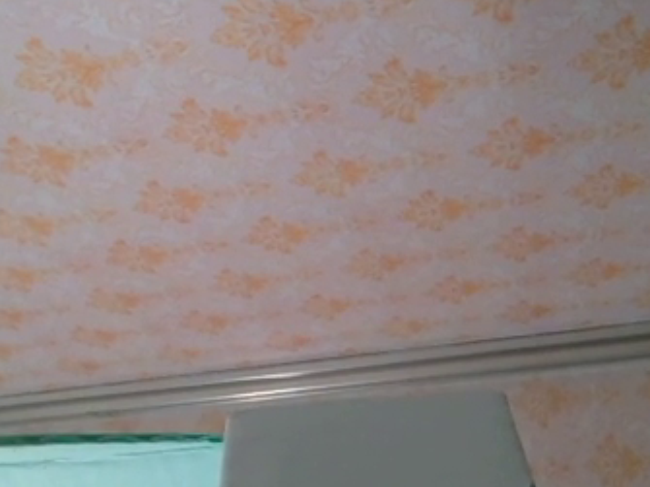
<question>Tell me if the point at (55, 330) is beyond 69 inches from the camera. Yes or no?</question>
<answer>No</answer>
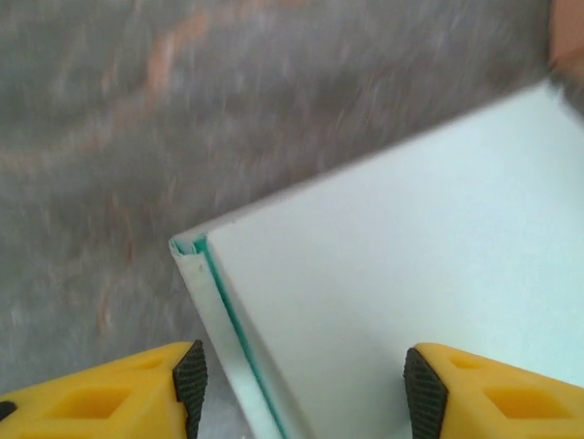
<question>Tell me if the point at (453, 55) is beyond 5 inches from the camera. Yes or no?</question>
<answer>Yes</answer>
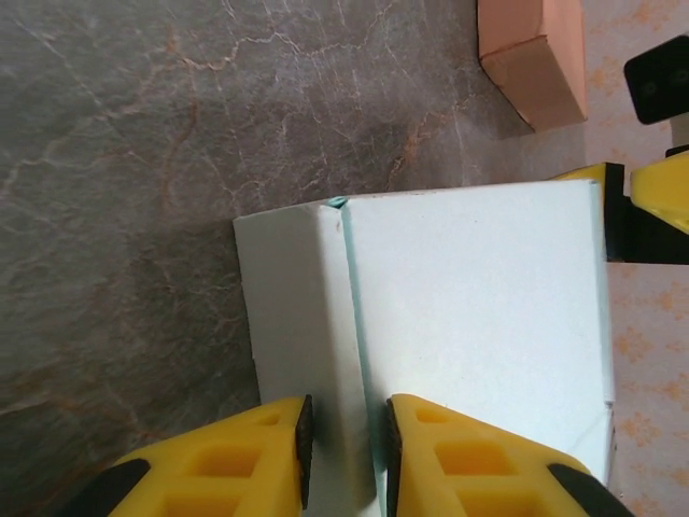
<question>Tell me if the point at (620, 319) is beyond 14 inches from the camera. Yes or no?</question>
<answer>Yes</answer>
